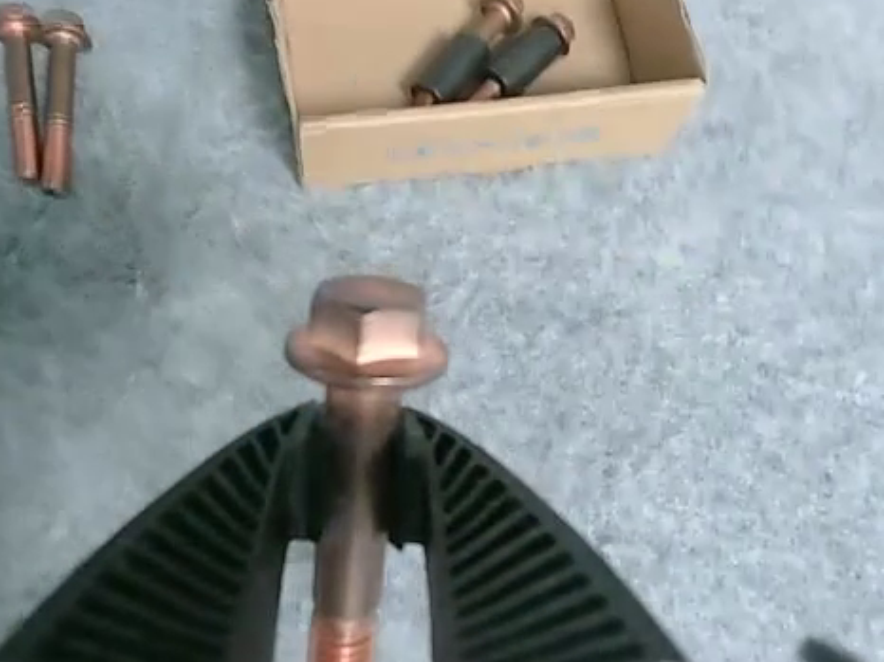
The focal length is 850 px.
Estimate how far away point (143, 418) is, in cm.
30.3
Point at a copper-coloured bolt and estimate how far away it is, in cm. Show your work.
Position in the image: (14, 25)
Endpoints: (15, 2), (15, 175)
Apparent size = 175 − 2 = 173 px
Actual size ≈ 7.1 cm
Distance = focal length × actual size ÷ apparent size = 850 × 7.1 ÷ 173 = 34.9 cm
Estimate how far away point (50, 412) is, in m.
0.30
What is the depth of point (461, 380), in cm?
32.0
